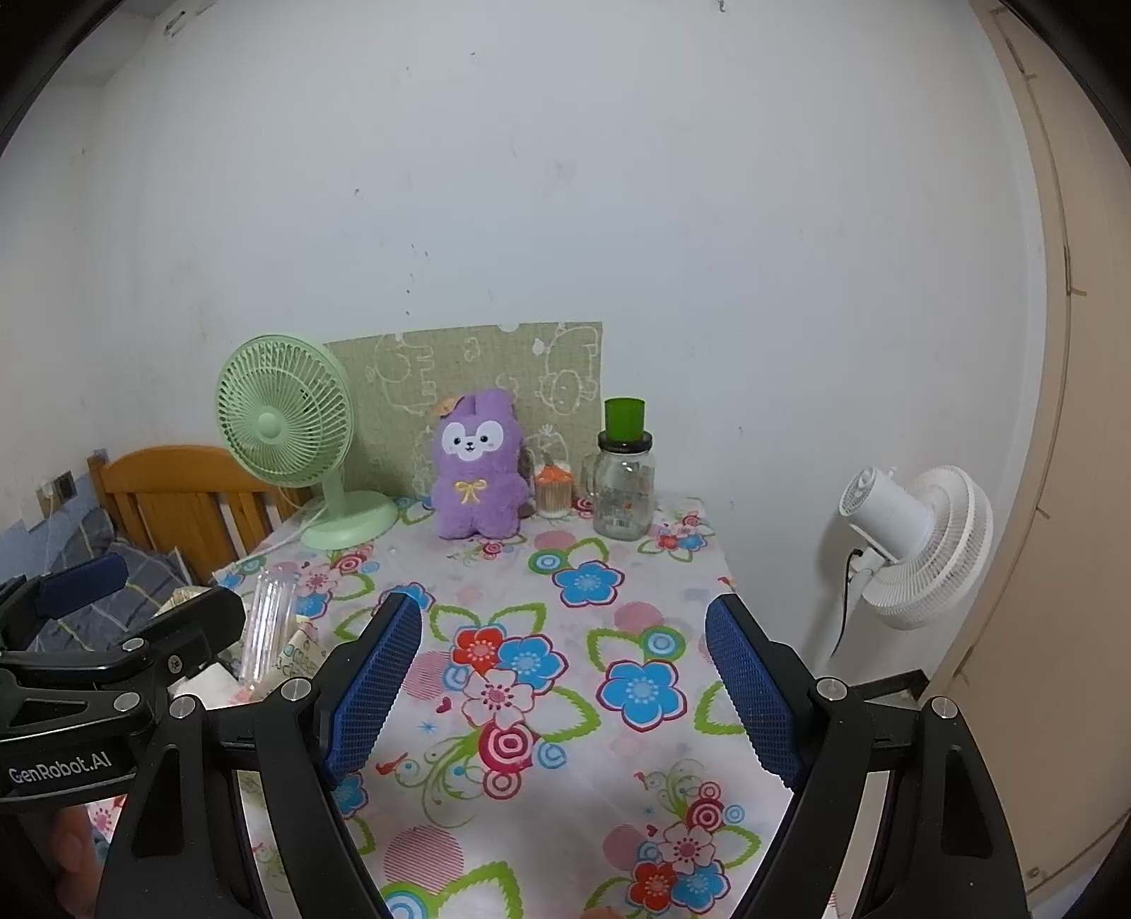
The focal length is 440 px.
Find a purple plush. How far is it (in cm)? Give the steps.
Position in the image: (481, 489)
Opposite edges: (436, 471), (517, 461)
Apparent span = √((517 - 436)² + (471 - 461)²) = 82 px
Real span ≈ 11.7 cm
Distance from the camera = focal length · real span / apparent span = 440 · 11.7 / 82 = 62.8 cm
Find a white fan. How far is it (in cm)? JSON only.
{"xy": [928, 534], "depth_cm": 49.8}
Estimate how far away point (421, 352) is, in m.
0.65
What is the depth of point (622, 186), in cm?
52.7
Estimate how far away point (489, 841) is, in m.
0.22
